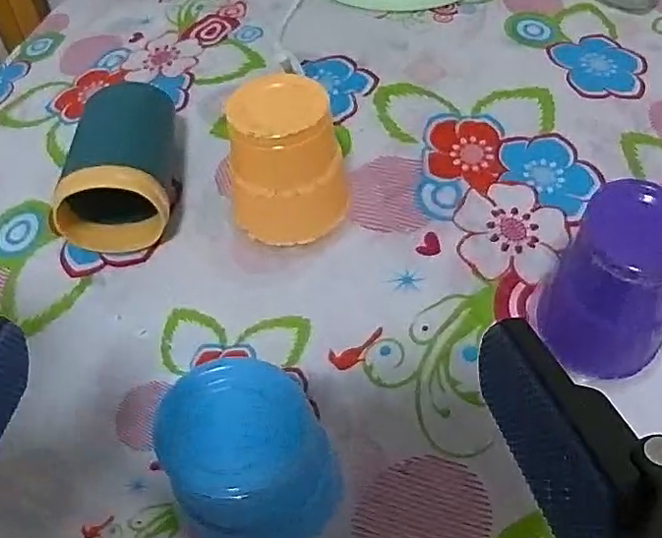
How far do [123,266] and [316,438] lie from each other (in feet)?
0.620

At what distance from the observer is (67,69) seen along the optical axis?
473 millimetres

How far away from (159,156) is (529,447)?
289mm

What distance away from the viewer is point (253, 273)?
1.082 feet

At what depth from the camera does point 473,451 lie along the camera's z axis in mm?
260

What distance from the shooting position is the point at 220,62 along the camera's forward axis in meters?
0.460

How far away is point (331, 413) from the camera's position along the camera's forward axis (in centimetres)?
27.7

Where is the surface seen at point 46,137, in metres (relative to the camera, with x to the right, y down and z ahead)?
(-0.216, -0.096, 0.416)

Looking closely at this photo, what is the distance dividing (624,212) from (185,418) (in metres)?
0.188

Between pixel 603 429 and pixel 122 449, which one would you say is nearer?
pixel 603 429

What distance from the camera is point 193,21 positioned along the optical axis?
0.508 meters

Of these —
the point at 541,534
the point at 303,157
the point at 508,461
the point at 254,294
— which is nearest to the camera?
the point at 541,534

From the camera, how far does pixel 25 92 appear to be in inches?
17.98

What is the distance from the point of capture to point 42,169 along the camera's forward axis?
0.394 m

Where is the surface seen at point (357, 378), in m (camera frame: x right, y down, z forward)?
(0.013, 0.053, 0.288)

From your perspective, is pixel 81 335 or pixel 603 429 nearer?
pixel 603 429

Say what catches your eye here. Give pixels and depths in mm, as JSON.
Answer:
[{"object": "teal cup", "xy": [115, 167], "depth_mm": 307}]

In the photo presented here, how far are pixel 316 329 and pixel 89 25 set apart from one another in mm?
409
